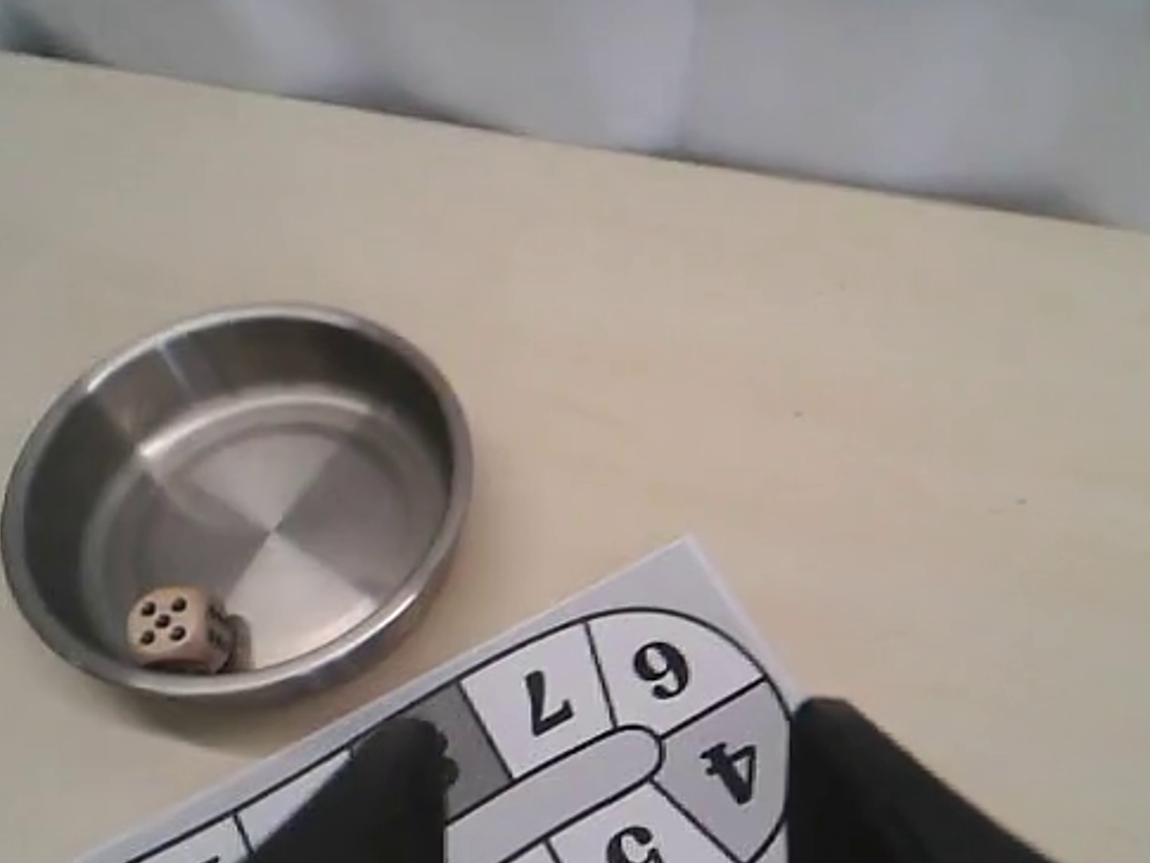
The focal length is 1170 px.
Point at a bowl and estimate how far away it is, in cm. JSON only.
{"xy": [269, 456], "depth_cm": 50.5}
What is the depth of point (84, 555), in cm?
47.4
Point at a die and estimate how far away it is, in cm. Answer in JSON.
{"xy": [179, 629], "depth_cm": 43.4}
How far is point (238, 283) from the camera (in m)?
0.56
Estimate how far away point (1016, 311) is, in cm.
52.1
